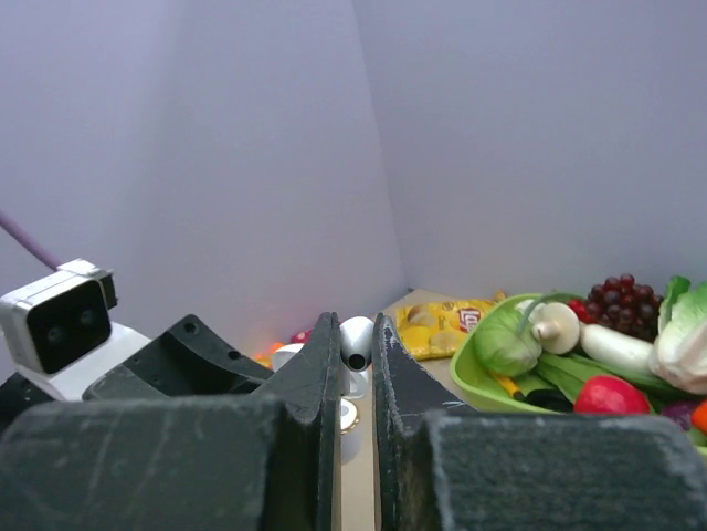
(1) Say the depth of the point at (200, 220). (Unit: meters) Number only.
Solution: 0.751
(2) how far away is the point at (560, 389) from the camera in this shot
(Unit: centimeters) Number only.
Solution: 61.1
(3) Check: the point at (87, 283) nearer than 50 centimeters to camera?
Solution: Yes.
